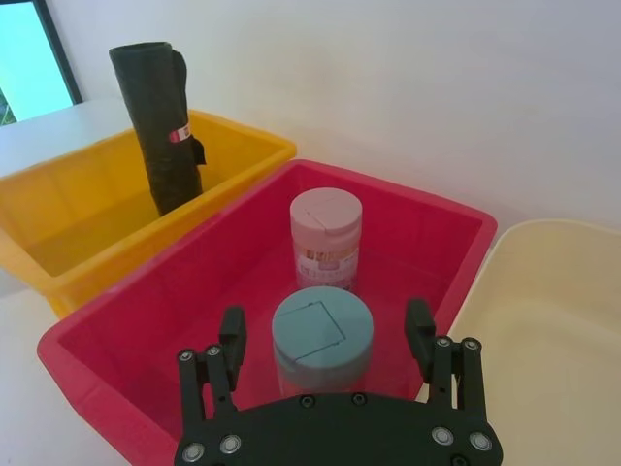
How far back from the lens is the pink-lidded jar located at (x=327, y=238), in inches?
I'd estimate 9.6 in.

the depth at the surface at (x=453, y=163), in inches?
13.4 in from the camera.

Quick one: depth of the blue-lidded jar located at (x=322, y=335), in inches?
Approximately 6.9 in.

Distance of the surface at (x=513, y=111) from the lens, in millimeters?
I'd say 289 mm.

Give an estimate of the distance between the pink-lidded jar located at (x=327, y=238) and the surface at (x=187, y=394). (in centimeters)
Roughly 13.3 cm.

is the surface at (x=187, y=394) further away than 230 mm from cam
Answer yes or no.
no

